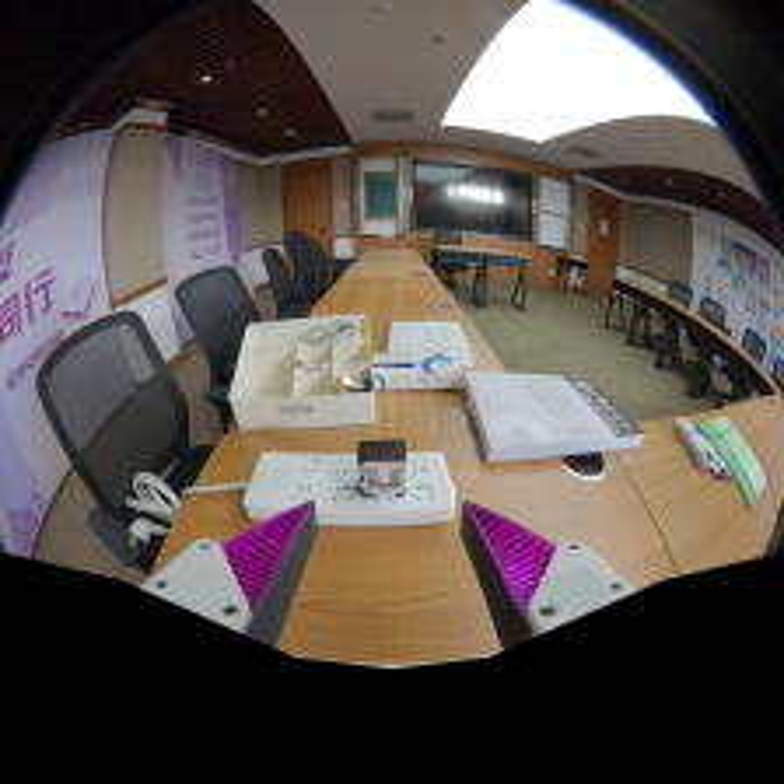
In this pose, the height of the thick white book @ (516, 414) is 3 cm.
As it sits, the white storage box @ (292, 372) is 10 cm tall.
